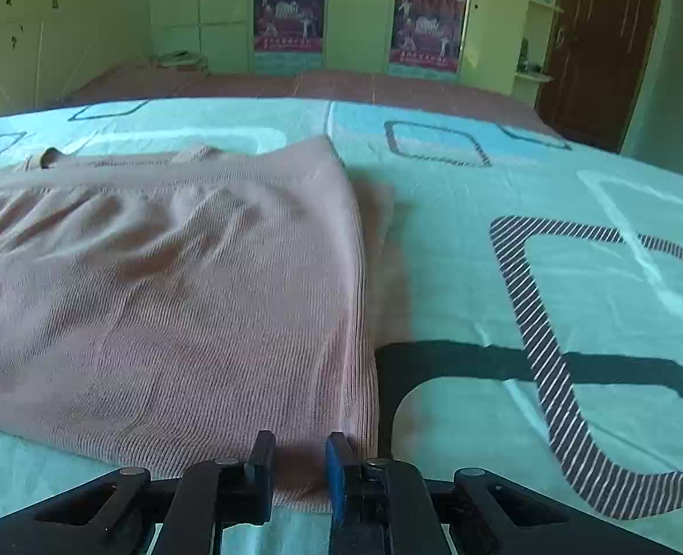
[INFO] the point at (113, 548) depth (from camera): 5 cm
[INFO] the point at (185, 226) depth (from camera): 27 cm
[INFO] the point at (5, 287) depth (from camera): 20 cm
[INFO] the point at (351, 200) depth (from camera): 27 cm
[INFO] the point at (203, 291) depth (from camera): 22 cm
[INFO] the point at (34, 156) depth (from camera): 36 cm
